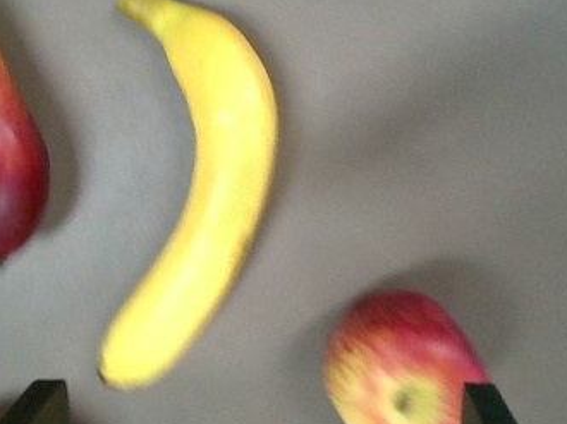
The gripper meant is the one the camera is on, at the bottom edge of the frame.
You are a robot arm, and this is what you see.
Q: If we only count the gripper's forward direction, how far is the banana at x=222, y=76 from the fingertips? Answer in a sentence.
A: Along where the gripper points, the separation between its tips and the banana at x=222, y=76 is 5.3 inches.
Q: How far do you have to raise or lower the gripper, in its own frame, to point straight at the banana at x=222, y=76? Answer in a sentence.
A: For the arm to point straight at the banana at x=222, y=76, its up/down shift in the end effector's frame is 3.5 inches up.
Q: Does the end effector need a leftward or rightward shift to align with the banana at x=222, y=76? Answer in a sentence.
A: The side of the gripper that the banana at x=222, y=76 is on is the left.
